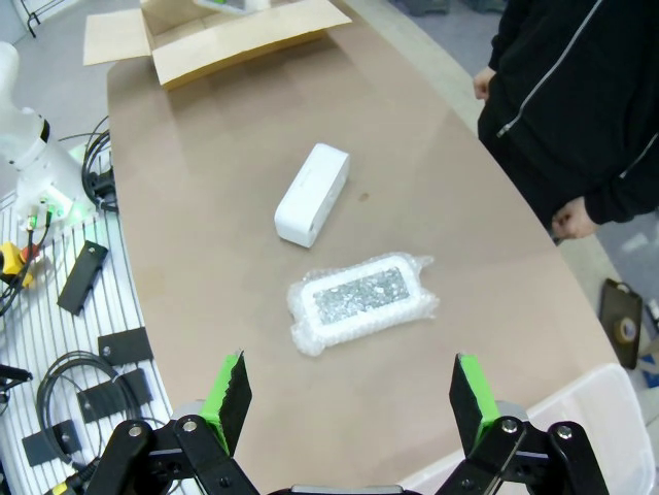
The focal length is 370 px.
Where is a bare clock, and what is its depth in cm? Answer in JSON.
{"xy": [312, 193], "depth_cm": 46.1}
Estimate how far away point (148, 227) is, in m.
0.523
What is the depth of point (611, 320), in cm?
135.2
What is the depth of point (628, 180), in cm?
48.4
